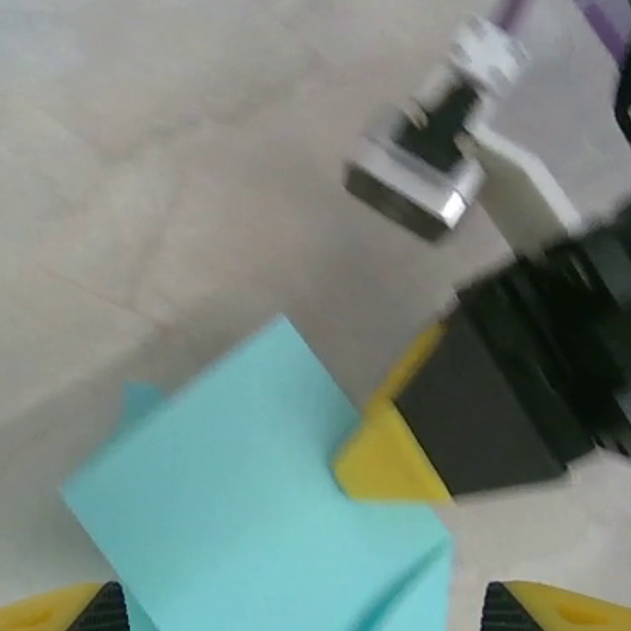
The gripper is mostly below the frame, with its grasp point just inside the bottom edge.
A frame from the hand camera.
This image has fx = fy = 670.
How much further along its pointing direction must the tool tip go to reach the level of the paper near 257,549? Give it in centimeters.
I'd say 9.2cm.

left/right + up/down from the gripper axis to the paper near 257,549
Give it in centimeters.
To center the paper near 257,549 on the tool axis, the gripper moves 1.3cm to the left and 6.9cm down.

